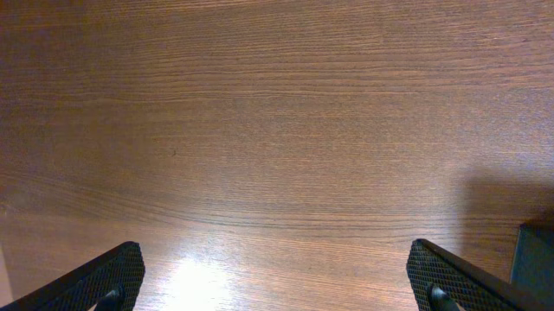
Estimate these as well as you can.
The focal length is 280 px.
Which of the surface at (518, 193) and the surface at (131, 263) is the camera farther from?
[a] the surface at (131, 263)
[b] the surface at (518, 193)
b
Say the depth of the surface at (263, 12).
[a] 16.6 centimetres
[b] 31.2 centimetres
b
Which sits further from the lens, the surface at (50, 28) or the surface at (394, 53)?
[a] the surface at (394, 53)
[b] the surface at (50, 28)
b
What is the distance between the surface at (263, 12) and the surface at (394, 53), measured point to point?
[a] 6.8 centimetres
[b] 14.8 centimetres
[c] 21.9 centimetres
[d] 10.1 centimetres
b
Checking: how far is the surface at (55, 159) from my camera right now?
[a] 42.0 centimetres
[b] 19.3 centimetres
a
